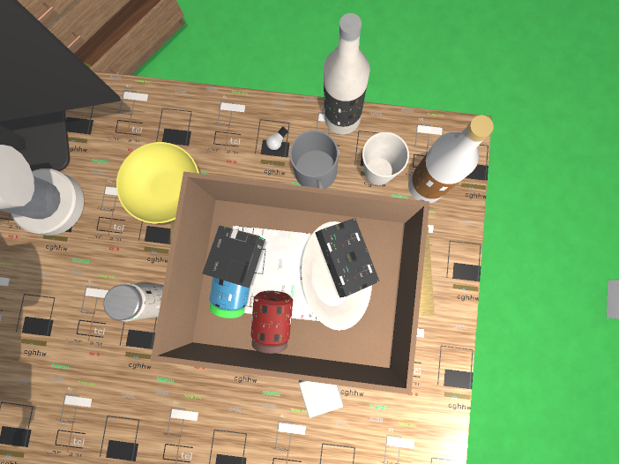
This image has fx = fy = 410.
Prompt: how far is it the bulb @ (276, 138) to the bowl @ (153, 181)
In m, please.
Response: 0.264 m

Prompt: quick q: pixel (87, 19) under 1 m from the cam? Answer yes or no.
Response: no

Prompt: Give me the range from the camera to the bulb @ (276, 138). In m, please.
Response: 0.827 m

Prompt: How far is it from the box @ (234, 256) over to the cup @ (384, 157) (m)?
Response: 0.370 m

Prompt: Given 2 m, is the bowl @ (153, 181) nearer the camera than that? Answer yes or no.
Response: yes

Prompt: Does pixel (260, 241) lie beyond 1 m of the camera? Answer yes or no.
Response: no

